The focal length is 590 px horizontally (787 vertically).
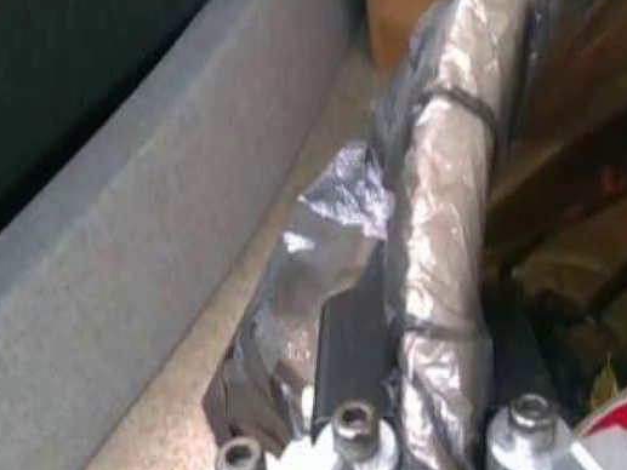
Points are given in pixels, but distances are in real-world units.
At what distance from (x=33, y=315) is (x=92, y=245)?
61 mm

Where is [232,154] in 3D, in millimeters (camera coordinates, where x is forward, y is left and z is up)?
(616, 80, 61)

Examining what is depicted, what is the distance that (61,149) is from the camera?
492 millimetres

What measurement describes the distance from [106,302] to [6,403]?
0.10 m

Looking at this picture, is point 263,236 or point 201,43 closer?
point 201,43

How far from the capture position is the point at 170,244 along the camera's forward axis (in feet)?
1.92

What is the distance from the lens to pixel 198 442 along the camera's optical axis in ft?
1.89

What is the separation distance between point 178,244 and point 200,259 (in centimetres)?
3.6

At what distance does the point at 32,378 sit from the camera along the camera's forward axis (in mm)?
512

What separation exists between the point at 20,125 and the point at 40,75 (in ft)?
0.10

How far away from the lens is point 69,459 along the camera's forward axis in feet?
1.90

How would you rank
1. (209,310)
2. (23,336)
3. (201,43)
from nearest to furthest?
(23,336)
(201,43)
(209,310)

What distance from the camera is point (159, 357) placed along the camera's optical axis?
618 millimetres

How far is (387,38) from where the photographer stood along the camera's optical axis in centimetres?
73.1

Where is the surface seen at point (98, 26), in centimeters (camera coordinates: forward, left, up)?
(47.1, 16.1, 11.9)

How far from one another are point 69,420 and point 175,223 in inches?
6.49

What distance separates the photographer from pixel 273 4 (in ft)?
1.99

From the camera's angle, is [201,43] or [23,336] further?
[201,43]

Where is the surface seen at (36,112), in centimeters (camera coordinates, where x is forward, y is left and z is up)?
(45.5, 20.0, 6.7)

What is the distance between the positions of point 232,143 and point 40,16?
0.721ft

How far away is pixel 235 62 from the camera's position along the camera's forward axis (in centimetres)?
58.2

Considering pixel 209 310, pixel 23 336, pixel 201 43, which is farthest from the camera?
pixel 209 310
